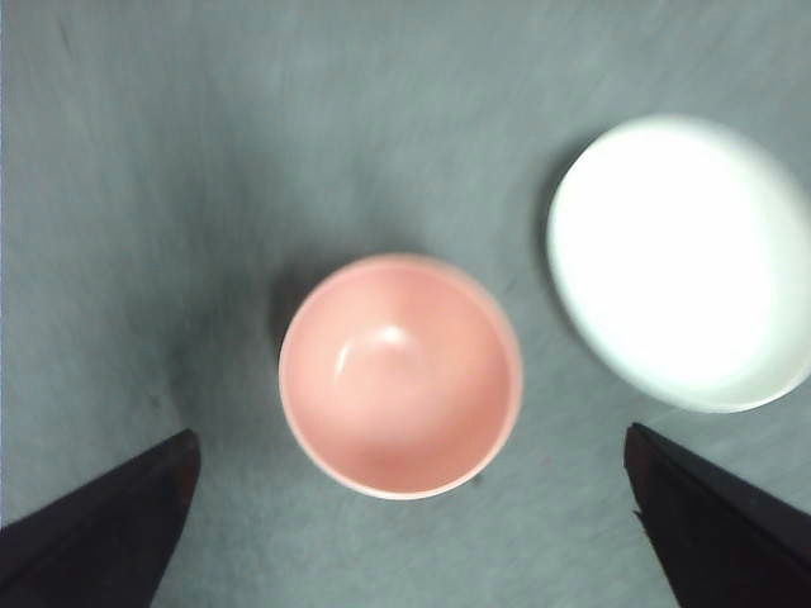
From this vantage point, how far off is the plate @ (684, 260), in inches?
approx. 15.8 in
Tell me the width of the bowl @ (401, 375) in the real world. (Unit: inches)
approx. 4.9 in
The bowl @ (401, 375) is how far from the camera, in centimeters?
approx. 34.3 cm
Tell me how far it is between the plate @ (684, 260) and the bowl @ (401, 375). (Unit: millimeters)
approx. 217 mm
